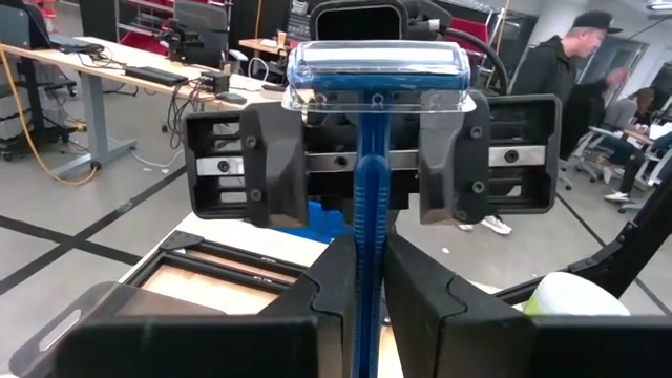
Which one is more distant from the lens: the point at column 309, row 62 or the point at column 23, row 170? The point at column 23, row 170.
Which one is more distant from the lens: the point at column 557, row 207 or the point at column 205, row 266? The point at column 557, row 207.
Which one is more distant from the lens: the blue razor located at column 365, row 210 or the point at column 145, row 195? The point at column 145, row 195.
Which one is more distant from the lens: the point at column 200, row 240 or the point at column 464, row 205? The point at column 200, row 240.
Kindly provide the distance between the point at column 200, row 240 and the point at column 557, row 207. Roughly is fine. 4.01 m.
